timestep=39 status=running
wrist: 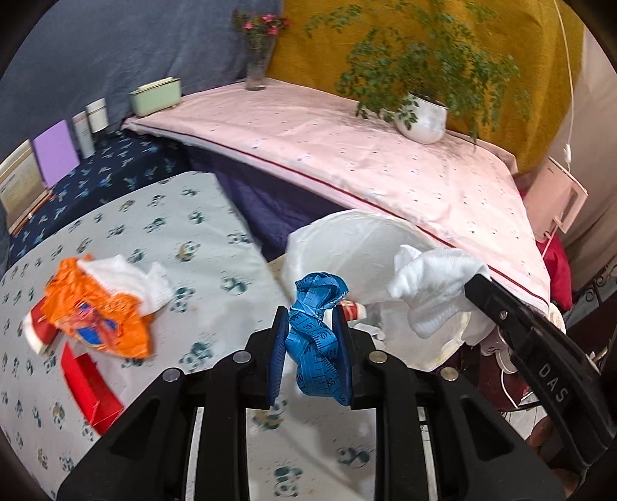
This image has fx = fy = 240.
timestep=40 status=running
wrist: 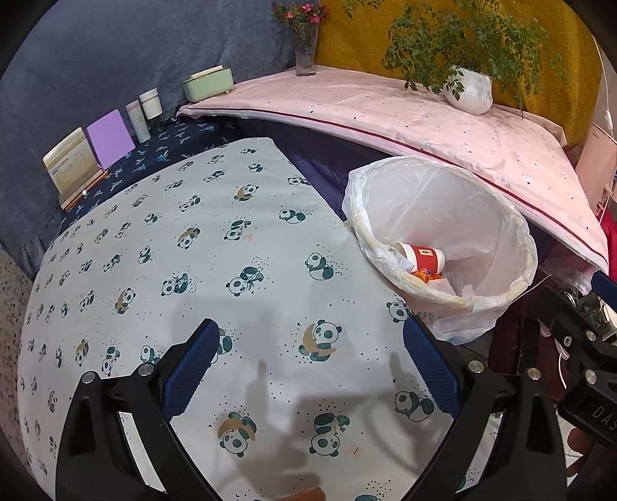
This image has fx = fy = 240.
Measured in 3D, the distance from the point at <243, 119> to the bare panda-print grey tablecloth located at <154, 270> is 69.5 centimetres.
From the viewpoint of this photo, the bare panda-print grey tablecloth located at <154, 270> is 24.1 centimetres away.
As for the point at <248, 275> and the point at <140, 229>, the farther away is the point at <140, 229>.
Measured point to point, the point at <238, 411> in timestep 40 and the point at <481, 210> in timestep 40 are 40.5 centimetres apart.
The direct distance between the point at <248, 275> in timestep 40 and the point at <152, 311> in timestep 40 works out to 11.5 centimetres.
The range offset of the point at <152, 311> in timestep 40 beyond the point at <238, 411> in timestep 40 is 6.1 centimetres.
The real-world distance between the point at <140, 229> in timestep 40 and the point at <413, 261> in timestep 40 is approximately 44.5 centimetres.
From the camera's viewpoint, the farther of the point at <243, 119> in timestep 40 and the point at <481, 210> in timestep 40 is the point at <243, 119> in timestep 40.
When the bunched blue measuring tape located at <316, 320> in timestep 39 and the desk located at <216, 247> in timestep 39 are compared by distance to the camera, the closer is the bunched blue measuring tape.
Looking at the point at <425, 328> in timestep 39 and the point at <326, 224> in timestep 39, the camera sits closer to the point at <425, 328> in timestep 39.
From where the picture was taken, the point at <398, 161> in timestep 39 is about 48.6 centimetres away.
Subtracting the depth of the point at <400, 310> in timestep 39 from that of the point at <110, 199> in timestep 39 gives 6.9 centimetres.
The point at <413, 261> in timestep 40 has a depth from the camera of 37.2 centimetres.
